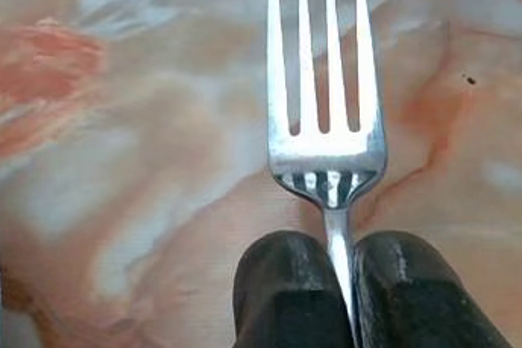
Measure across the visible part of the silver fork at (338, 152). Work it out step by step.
Actual size ≈ 2.5 cm
Edges: (268, 158), (386, 149)
Size in the image = sqrt((386 - 268)^2 + (158 - 149)^2) = 118 px
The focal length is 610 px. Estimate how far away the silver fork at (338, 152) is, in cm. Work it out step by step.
Distance = focal length * actual size / size in the image = 610 * 2.5 / 118 = 12.9 cm
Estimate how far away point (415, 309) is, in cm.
7.0
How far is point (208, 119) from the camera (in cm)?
17.9
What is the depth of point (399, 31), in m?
0.208
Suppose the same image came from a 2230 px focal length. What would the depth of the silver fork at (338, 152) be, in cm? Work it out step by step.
Distance = focal length * actual size / size in the image = 2230 * 2.5 / 118 = 47.2 cm
